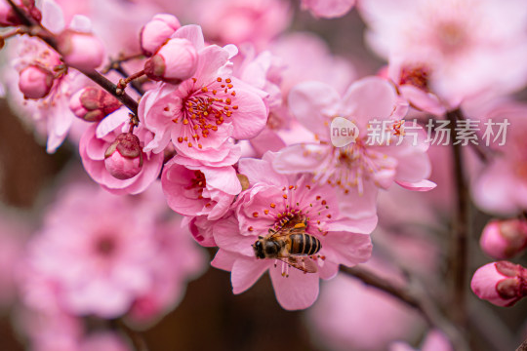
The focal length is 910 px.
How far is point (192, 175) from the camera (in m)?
0.13
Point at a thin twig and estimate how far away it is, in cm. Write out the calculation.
Position in the image: (460, 230)
Opposite edges: (458, 109), (464, 330)
Apparent span = √((464 - 458)² + (330 - 109)²) = 221 px
Actual span ≈ 3.8 cm
Distance from the camera = focal length × actual span / apparent span = 910 × 3.8 / 221 = 15.6 cm
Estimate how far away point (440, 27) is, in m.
0.14
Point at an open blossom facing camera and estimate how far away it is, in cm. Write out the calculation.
Position in the image: (284, 217)
Opposite edges: (214, 231), (370, 231)
Apparent span = 370 - 214 = 156 px
Actual span ≈ 2.3 cm
Distance from the camera = focal length × actual span / apparent span = 910 × 2.3 / 156 = 13.4 cm
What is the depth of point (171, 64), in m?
0.13
